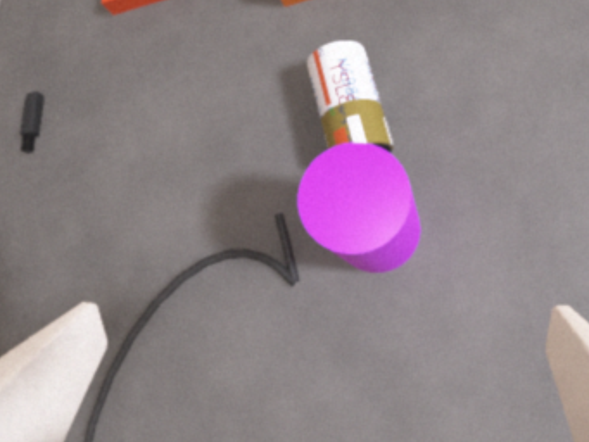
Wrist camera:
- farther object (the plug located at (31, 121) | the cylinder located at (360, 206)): plug
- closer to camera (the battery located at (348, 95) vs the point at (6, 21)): battery located at (348, 95)
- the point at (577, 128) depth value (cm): 26.8
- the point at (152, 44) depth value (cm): 35.4
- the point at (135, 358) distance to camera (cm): 31.2
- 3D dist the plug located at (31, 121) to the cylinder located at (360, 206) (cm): 26.3
